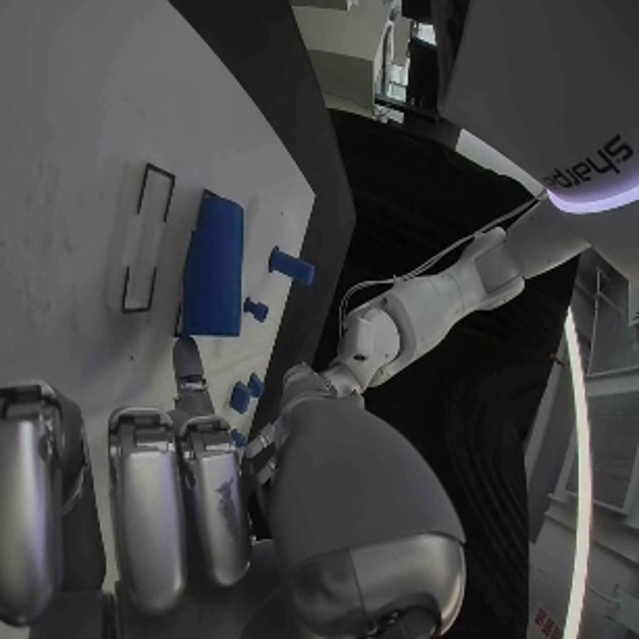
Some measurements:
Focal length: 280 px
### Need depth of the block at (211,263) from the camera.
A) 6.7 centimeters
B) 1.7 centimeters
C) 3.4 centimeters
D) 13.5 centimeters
D)

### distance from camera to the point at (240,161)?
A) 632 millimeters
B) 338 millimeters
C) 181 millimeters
C)

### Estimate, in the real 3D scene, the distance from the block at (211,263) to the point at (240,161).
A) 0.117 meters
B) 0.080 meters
B)

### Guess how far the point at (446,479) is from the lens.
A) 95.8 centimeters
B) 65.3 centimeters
A)

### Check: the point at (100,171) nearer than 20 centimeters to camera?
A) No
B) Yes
B)

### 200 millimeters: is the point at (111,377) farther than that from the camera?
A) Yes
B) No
B)

